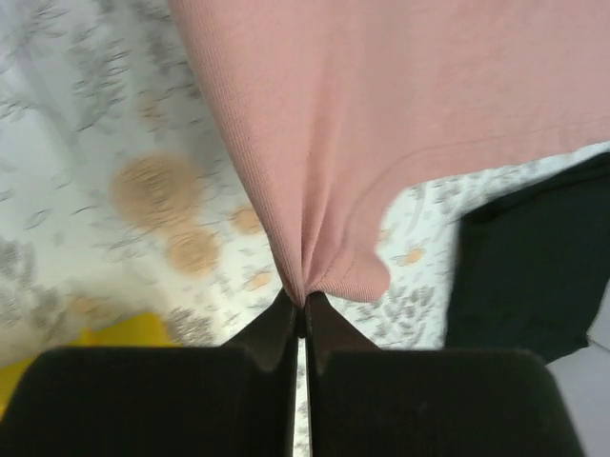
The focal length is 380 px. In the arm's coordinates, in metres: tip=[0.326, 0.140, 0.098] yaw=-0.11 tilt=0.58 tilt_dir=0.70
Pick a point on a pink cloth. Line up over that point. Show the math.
Pink cloth: at (348, 102)
Where the gripper would land: (240, 202)
Gap right in the picture ≈ 0.067 m
Gap up in the picture ≈ 0.054 m
Picture right, in the arm's axes = (cos(yaw), sin(yaw)) = (cos(-0.11), sin(-0.11)) = (0.994, -0.110)
Picture up, in the arm's axes = (-sin(yaw), cos(yaw)) = (0.110, 0.994)
Move = gap right × picture right + gap up × picture up = 0.067 × (0.994, -0.110) + 0.054 × (0.110, 0.994) = (0.073, 0.046) m
Target = tip + move = (0.326, 0.140) + (0.073, 0.046) = (0.399, 0.186) m
Length of the move = √(0.073² + 0.046²) = 0.086 m
Lined up before the move (within 0.02 m)? 0.086 ≥ 0.02, so no
